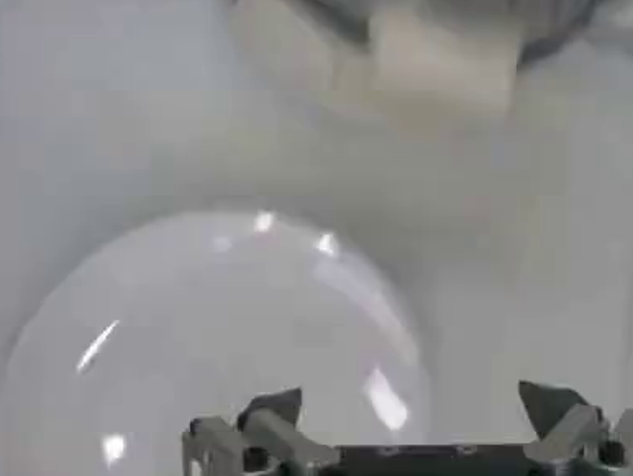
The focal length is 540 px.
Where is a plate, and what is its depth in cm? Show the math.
Pixel: (189, 353)
Endpoints: (7, 442), (394, 289)
Size in the image = √((394 − 7)² + (442 − 289)²) = 416 px
Actual size ≈ 29.7 cm
Distance from the camera = focal length × actual size ÷ size in the image = 540 × 29.7 ÷ 416 = 38.6 cm
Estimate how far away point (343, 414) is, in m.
0.443
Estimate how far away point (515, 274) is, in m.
0.506
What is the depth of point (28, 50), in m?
0.391
